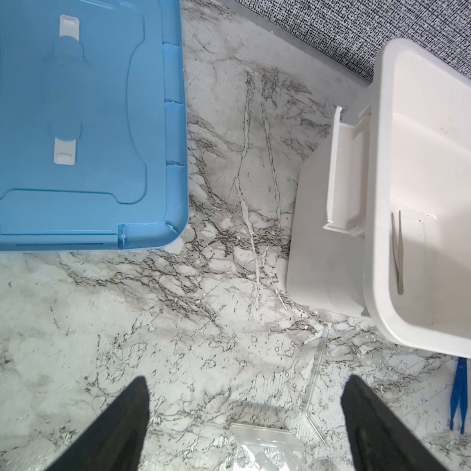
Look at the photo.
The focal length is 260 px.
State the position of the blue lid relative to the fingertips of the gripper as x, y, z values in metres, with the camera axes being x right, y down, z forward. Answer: (-0.208, -0.141, 0.169)
